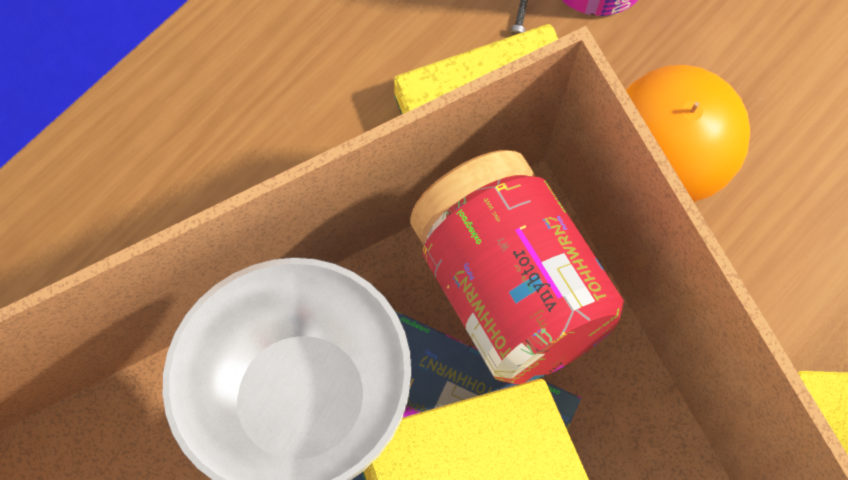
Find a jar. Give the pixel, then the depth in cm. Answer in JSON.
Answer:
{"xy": [514, 267], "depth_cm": 53.5}

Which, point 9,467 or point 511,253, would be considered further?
point 9,467

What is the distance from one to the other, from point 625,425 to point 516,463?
0.143 m

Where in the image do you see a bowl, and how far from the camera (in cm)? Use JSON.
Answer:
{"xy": [287, 374], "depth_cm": 56.7}

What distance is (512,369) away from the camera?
0.540 meters

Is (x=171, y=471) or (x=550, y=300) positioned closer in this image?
(x=550, y=300)

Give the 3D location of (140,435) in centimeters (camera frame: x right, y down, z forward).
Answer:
(-16.0, 11.0, 66.5)

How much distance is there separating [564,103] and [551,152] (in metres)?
0.071

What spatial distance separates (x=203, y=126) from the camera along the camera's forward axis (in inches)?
28.28

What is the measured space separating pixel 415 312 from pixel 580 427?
0.115m

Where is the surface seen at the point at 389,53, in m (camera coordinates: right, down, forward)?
(-0.021, -0.116, 0.732)

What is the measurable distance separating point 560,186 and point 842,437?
21.2cm

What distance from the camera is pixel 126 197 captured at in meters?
0.706

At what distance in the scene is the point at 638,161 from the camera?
1.823 feet

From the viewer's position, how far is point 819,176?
28.04 inches

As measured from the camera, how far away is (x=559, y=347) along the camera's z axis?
54.4cm

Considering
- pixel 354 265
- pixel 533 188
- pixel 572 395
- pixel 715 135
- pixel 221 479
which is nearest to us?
pixel 221 479

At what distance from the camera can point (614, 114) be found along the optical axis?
1.825 ft

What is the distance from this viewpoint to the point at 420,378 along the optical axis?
0.601m
